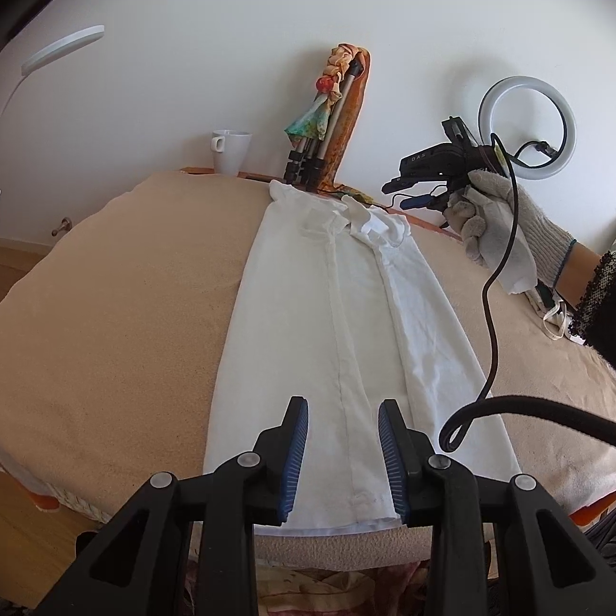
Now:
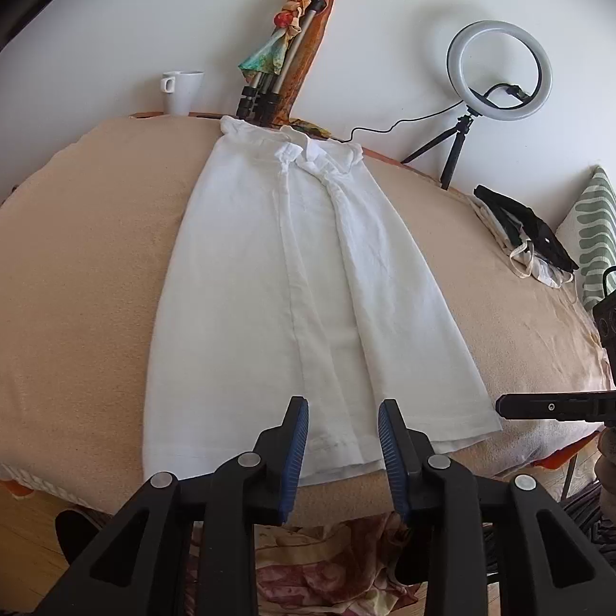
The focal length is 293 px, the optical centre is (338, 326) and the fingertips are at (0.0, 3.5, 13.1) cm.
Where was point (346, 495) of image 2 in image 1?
[377, 544]
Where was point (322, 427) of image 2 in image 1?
[364, 486]
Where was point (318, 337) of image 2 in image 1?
[362, 407]
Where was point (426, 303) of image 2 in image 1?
[467, 372]
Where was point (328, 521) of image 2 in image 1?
[358, 566]
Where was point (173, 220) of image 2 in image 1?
[230, 287]
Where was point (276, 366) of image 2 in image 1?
[325, 432]
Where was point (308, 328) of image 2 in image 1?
[354, 398]
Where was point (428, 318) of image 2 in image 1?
[468, 386]
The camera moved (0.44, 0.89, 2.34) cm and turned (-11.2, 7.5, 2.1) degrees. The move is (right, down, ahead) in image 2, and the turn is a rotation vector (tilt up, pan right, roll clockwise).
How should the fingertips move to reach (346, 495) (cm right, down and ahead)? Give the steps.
Match in image 1: (377, 544)
Lens distortion: too large to triangulate
Depth by eye ≈ 14.3 cm
Right of the camera ≈ 0.4 cm
Down from the camera ≈ 9.3 cm
From the fingertips = (right, down, depth) - fingertips = (0.4, 9.3, 14.3) - (0.0, 3.5, 13.1) = (0.4, 5.8, 1.2) cm
Between the fingers? no
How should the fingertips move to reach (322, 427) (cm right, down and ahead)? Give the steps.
Match in image 1: (364, 486)
Lens distortion: too large to triangulate
Depth by eye ≈ 14.9 cm
Right of the camera ≈ -0.9 cm
Down from the camera ≈ 5.4 cm
From the fingertips = (right, down, depth) - fingertips = (-0.9, 5.4, 14.9) - (0.0, 3.5, 13.1) = (-0.9, 1.9, 1.8) cm
Between the fingers? no
